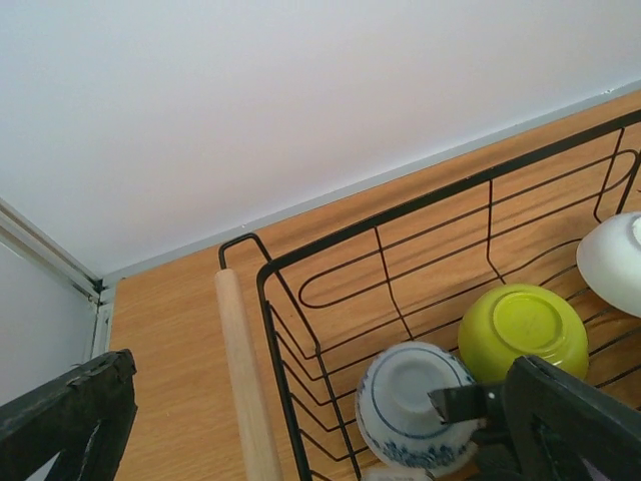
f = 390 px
Operator: If the yellow-green bowl at pixel x=517, y=320 were pushed to the wooden handle, would it move closer to the viewer or farther from the viewer?
Robot: closer
Operator: Should the gripper translate right or left in the image frame to increase separation from the white bowl at pixel x=608, y=253?
Robot: left
Operator: In the frame, is the yellow-green bowl at pixel x=517, y=320 left or right of the gripper jaws?
Robot: right
